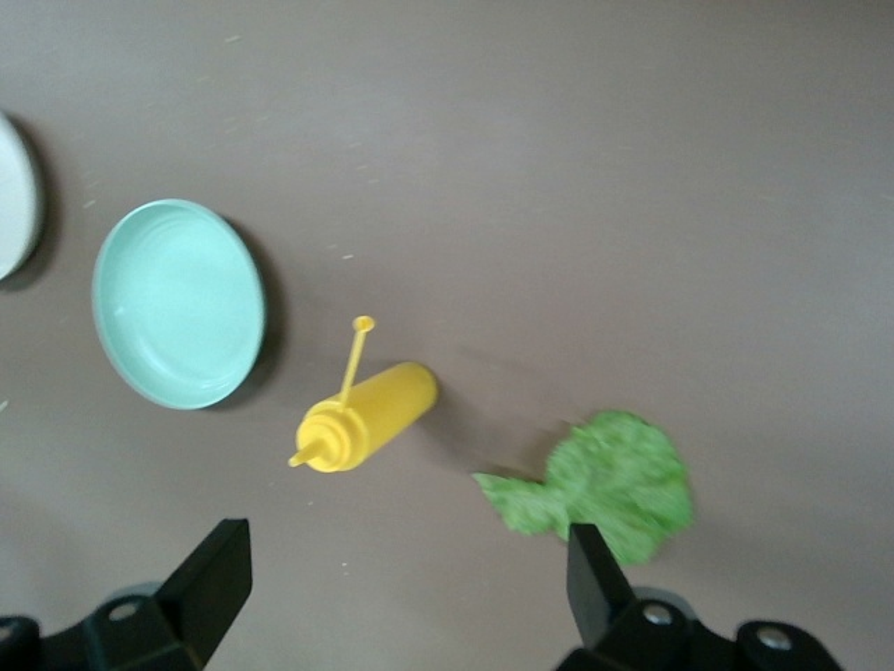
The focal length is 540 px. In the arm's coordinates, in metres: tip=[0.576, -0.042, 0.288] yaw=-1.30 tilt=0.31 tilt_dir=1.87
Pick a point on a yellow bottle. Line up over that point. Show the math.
Yellow bottle: at (349, 425)
Going straight down, the gripper lands at: (542, 367)
Error right in the picture: about -0.101 m
Error up in the picture: about -0.017 m
Picture right, in the arm's axes = (cos(yaw), sin(yaw)) = (cos(-1.30), sin(-1.30)) = (0.267, -0.964)
Picture up, in the arm's axes = (-sin(yaw), cos(yaw)) = (0.964, 0.267)
Move = error right * picture right + error up * picture up = -0.101 * (0.267, -0.964) + (-0.017) * (0.964, 0.267) = (-0.043, 0.093) m
Goal = tip + move = (0.576, -0.042) + (-0.043, 0.093) = (0.533, 0.051) m
Distance to move = sqrt((-0.043)^2 + 0.093^2) = 0.102 m
Lined up to begin with (within 0.02 m)? 0.102 >= 0.02, so no
